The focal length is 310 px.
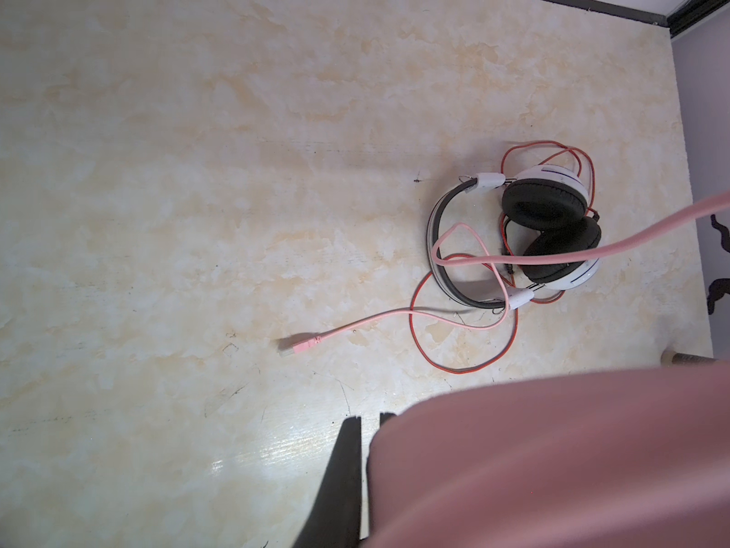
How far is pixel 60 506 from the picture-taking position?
30.4cm

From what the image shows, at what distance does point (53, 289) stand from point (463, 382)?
476mm

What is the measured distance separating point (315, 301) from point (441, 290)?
0.168 metres

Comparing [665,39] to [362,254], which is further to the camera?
[665,39]

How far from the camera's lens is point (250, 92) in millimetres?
362

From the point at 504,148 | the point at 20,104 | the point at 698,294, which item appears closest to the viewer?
the point at 20,104

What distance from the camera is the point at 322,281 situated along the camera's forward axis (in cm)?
37.8

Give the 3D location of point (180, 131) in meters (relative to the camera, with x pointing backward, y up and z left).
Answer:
(-0.341, 0.151, 0.208)

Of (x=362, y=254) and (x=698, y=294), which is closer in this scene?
(x=362, y=254)

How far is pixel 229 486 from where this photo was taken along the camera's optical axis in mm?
343

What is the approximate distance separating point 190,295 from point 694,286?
827mm

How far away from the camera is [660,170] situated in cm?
55.0

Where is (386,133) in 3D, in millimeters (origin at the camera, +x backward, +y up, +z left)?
(-407, 179, -30)

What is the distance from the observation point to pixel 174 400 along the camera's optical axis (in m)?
0.331

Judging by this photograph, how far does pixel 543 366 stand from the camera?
46.0 centimetres

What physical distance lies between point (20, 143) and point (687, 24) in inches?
43.12

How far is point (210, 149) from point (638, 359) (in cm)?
70.6

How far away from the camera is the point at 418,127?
42.1cm

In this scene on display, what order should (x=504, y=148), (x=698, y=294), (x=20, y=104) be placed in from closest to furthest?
(x=20, y=104) < (x=504, y=148) < (x=698, y=294)

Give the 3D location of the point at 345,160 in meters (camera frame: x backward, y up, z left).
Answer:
(-0.391, 0.139, 0.025)

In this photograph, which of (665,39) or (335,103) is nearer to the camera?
(335,103)

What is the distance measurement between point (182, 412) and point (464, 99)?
20.56 inches

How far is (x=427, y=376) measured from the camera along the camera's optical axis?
410mm
